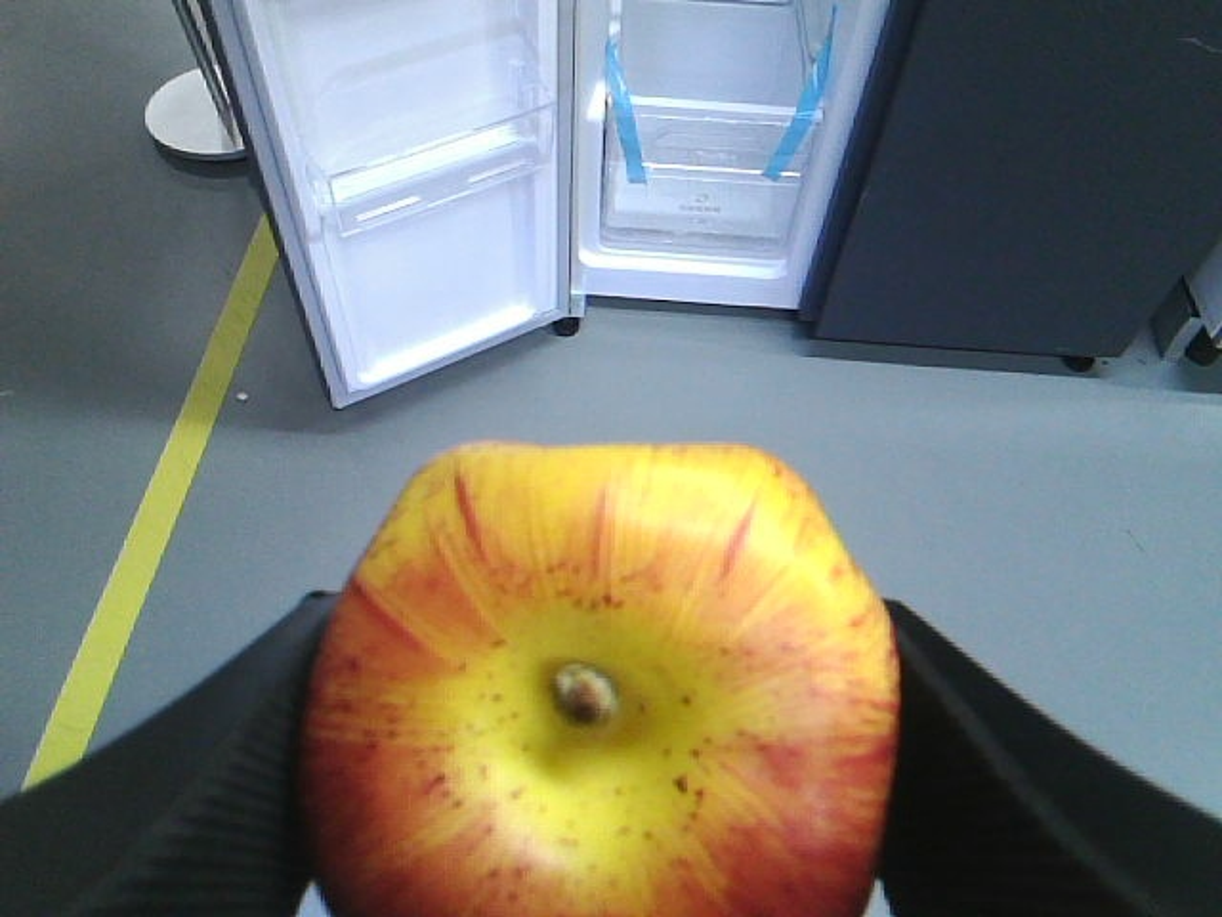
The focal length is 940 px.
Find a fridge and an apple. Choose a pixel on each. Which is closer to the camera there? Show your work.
Fridge: pixel (482, 163), depth ≈ 109.5 cm
Apple: pixel (604, 682), depth ≈ 9.7 cm
Compare the depths: 9.7 < 109.5
Answer: apple
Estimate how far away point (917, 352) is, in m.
1.491
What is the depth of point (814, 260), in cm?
141.3
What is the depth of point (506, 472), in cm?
10.4
